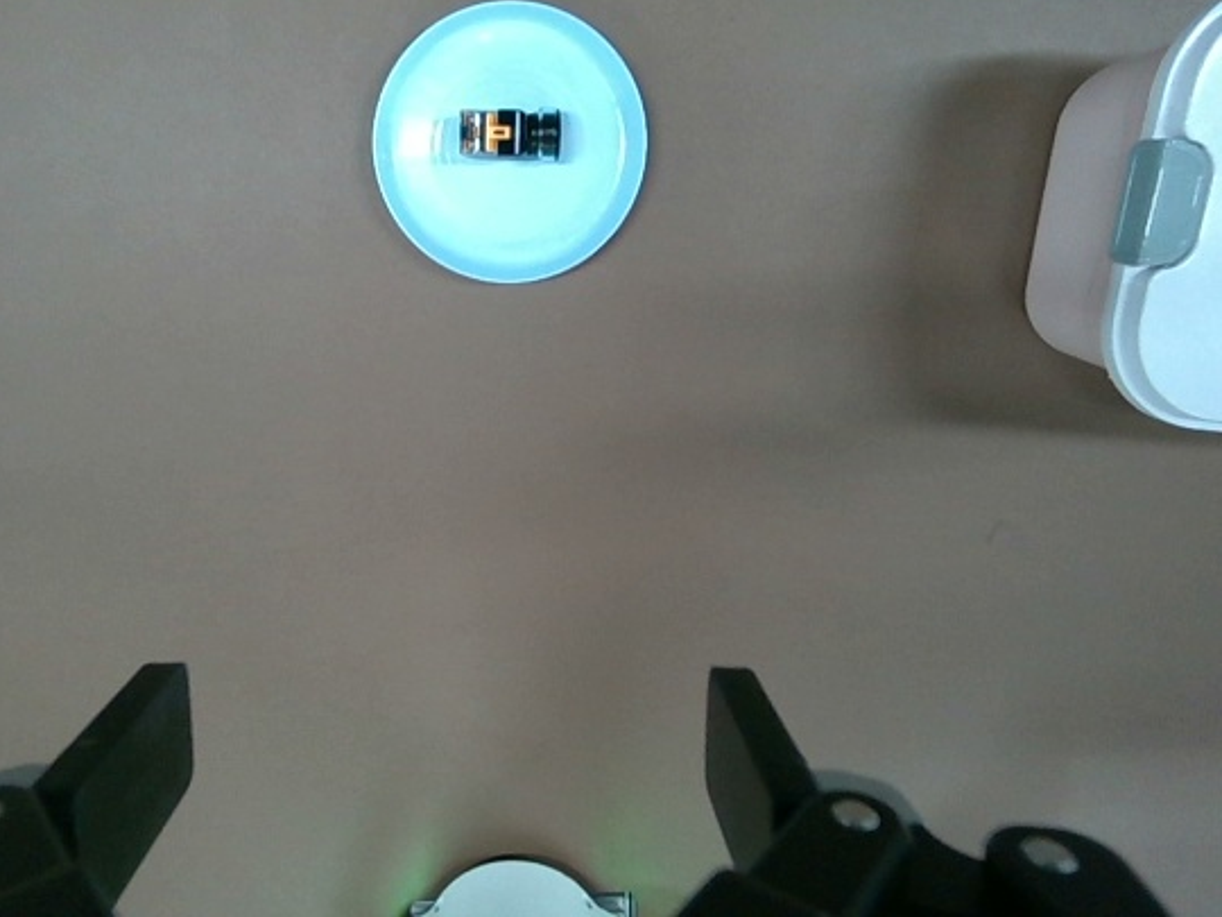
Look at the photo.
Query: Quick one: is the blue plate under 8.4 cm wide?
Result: nope
